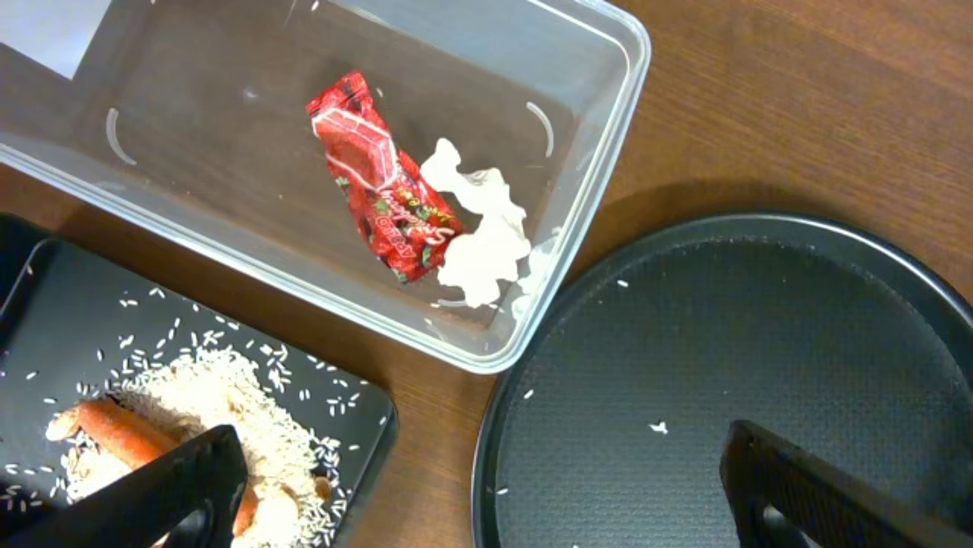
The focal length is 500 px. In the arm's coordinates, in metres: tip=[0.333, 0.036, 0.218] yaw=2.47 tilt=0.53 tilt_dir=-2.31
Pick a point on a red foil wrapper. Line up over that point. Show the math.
Red foil wrapper: pixel (406, 221)
Where the gripper would land: (474, 369)
Gap right in the picture: about -0.043 m
Gap up in the picture: about 0.082 m
Picture right, in the arm's axes = (cos(yaw), sin(yaw)) = (cos(2.47), sin(2.47)) = (-0.783, 0.622)
Picture up, in the arm's axes = (-sin(yaw), cos(yaw)) = (-0.622, -0.783)
Move = gap right * picture right + gap up * picture up = -0.043 * (-0.783, 0.622) + 0.082 * (-0.622, -0.783) = (-0.017, -0.091) m
Goal = tip + move = (0.333, 0.036) + (-0.017, -0.091) = (0.316, -0.055) m
Distance to move = sqrt((-0.017)^2 + (-0.091)^2) = 0.093 m
Already lined up (within 0.02 m)? 0.093 >= 0.02, so no
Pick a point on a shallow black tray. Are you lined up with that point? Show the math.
Shallow black tray: pixel (779, 324)
Where the gripper would land: (474, 369)
Gap right in the picture: about 0.204 m
Gap up in the picture: about 0.019 m
Picture right, in the arm's axes = (cos(yaw), sin(yaw)) = (cos(2.47), sin(2.47)) = (-0.783, 0.622)
Picture up, in the arm's axes = (-sin(yaw), cos(yaw)) = (-0.622, -0.783)
Move = gap right * picture right + gap up * picture up = 0.204 * (-0.783, 0.622) + 0.019 * (-0.622, -0.783) = (-0.172, 0.112) m
Goal = tip + move = (0.333, 0.036) + (-0.172, 0.112) = (0.161, 0.148) m
Distance to move = sqrt((-0.172)^2 + 0.112^2) = 0.205 m
Lined up (within 0.02 m)? 0.205 >= 0.02, so no
